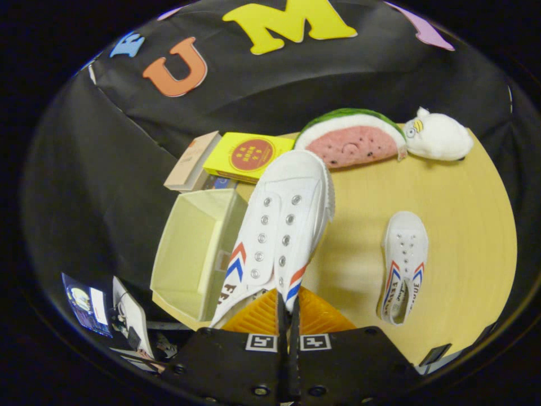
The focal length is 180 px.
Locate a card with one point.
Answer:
(101, 310)

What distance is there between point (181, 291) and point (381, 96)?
921 mm

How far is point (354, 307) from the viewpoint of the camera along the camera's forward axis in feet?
0.79

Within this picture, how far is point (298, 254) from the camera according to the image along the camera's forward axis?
11.7cm

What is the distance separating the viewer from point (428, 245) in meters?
0.23

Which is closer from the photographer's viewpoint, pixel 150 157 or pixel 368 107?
pixel 368 107

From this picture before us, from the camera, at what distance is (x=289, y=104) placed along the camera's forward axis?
0.56 meters

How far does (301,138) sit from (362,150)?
5.64 inches

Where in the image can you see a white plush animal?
(439, 138)

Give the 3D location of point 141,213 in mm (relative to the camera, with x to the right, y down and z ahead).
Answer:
(-737, 65, 830)

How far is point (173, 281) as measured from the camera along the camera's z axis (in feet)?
1.18

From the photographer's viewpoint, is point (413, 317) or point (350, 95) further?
point (350, 95)

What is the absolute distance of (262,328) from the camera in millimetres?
76

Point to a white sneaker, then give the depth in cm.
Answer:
(279, 230), 13.8 cm

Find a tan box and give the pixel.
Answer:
[191, 160]

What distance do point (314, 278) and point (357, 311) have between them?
0.11 metres

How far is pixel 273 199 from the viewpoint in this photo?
153 millimetres

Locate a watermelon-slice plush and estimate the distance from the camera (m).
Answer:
(353,138), 0.333 m

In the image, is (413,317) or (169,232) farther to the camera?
(169,232)

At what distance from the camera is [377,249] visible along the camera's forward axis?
29.0 cm

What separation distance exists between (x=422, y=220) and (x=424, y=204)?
0.153ft

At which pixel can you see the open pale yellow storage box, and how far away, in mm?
[191,254], 429 mm

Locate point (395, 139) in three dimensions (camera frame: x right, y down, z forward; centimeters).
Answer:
(27.2, -16.6, 30.7)
